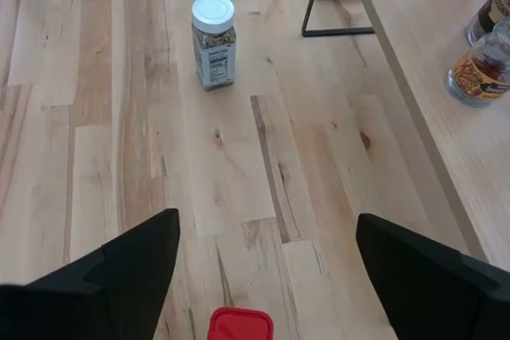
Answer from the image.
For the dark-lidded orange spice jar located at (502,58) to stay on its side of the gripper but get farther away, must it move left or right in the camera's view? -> Right
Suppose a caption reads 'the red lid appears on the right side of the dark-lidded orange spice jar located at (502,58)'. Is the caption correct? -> No
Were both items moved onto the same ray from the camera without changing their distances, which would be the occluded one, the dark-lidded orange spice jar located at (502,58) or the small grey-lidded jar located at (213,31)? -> The small grey-lidded jar
